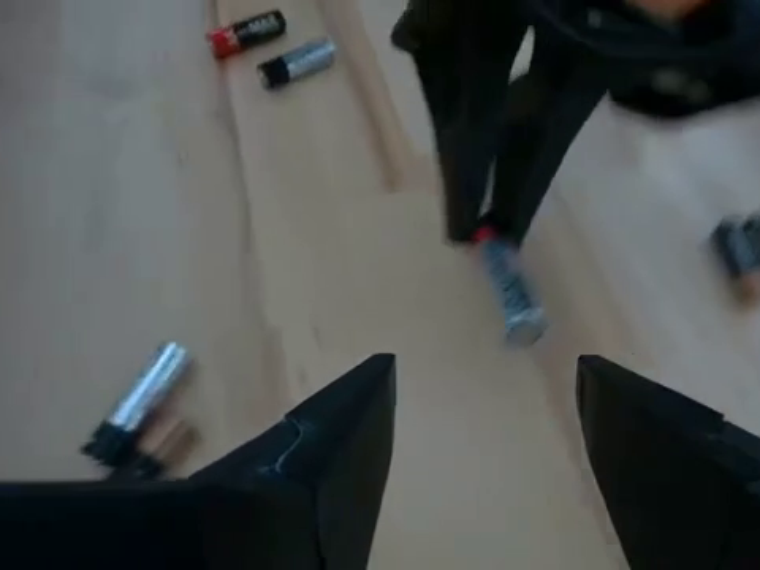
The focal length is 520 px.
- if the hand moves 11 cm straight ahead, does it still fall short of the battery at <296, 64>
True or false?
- True.
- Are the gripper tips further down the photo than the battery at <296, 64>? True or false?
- True.
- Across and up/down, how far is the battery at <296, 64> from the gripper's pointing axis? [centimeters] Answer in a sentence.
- Move the gripper 9.2 cm to the left and 7.3 cm up.
